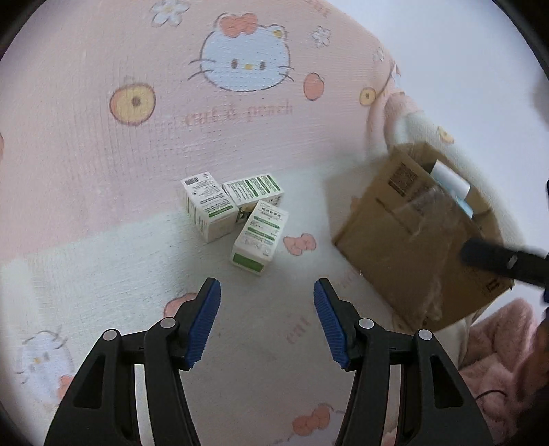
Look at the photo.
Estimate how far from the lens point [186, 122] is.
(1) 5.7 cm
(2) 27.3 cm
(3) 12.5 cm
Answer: (2)
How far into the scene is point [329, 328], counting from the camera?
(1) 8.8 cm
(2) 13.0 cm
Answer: (1)
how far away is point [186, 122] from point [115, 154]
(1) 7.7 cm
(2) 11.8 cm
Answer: (2)
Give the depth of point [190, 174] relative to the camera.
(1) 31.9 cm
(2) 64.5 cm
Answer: (1)
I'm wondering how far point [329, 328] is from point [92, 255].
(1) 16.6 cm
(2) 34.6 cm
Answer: (2)
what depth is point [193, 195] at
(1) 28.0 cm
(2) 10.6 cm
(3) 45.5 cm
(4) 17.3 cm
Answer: (1)
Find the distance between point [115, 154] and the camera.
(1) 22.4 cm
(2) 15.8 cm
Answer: (1)
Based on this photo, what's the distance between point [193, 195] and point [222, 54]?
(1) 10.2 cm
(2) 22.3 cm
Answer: (2)
